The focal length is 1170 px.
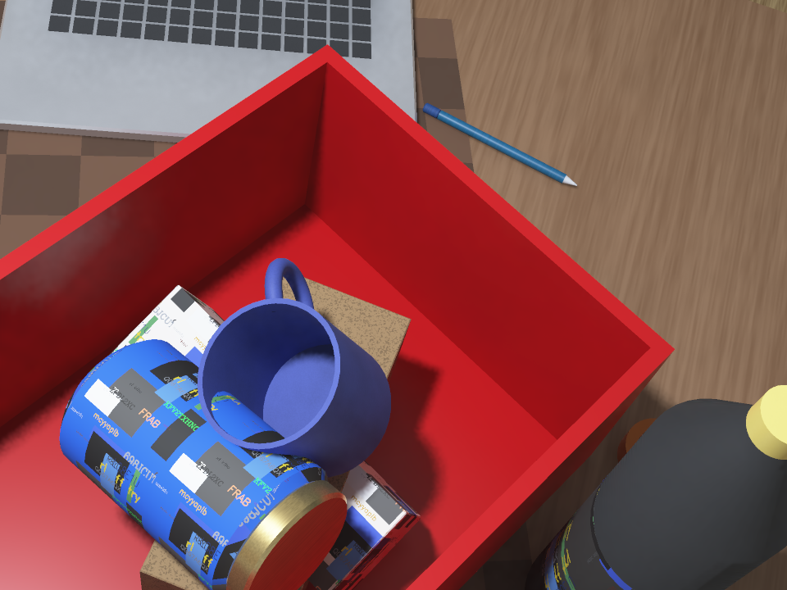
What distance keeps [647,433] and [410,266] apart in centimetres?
29.3

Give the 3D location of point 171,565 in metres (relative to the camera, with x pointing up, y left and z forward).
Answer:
(-0.153, 0.125, 0.663)

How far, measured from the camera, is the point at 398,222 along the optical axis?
0.825 meters

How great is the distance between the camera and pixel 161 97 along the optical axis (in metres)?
0.931

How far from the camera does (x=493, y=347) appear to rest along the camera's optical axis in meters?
0.834

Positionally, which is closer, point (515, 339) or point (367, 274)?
point (515, 339)

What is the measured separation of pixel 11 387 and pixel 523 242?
13.44 inches

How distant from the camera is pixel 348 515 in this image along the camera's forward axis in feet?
2.307

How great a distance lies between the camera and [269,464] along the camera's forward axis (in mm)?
616

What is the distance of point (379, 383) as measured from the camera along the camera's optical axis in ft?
2.206

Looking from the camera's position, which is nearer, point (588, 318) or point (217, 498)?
point (217, 498)

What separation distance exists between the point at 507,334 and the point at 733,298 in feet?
0.760

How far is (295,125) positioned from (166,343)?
0.199m

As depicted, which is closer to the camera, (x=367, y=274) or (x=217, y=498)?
(x=217, y=498)

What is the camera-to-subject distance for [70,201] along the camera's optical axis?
0.884 meters

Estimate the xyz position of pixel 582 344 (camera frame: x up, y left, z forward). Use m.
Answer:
(-0.032, -0.121, 0.749)

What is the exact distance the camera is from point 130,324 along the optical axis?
82.7cm

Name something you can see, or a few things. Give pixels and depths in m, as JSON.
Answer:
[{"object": "pen", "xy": [498, 144], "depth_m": 0.965}]
